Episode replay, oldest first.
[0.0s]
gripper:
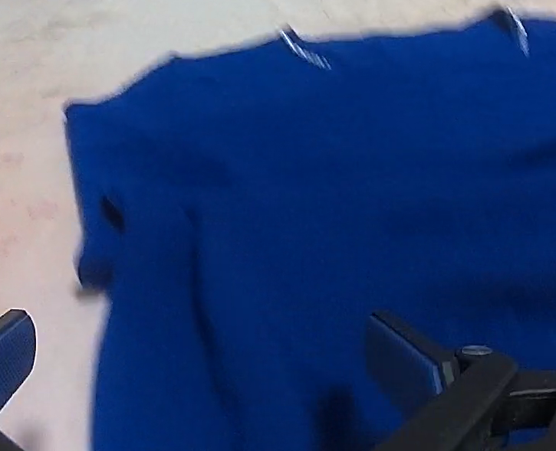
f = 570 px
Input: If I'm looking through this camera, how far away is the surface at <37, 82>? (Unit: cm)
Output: Approx. 42.3 centimeters
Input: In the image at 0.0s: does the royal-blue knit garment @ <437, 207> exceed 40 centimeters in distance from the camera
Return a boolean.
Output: False
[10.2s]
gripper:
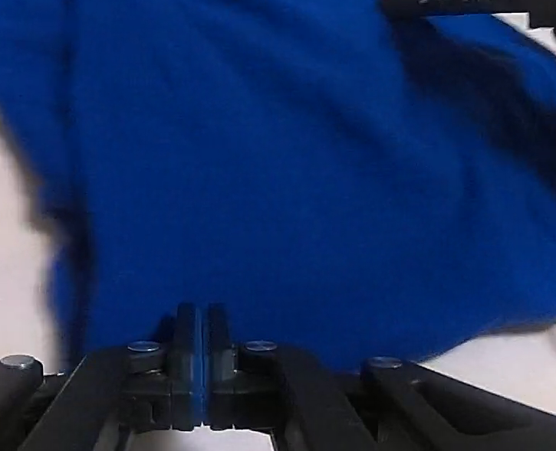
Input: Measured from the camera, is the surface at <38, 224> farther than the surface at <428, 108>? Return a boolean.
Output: False
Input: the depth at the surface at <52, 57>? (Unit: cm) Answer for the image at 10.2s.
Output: Approx. 21.1 centimeters
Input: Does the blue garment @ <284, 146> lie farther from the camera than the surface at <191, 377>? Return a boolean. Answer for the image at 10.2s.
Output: True
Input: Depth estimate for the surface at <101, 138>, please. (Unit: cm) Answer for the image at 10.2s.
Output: Approx. 18.8 centimeters
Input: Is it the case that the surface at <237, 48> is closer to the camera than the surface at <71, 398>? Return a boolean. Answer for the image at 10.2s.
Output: False
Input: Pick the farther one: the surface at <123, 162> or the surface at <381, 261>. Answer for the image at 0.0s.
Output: The surface at <123, 162>
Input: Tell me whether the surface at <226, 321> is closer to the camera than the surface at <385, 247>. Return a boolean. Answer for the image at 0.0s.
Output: True
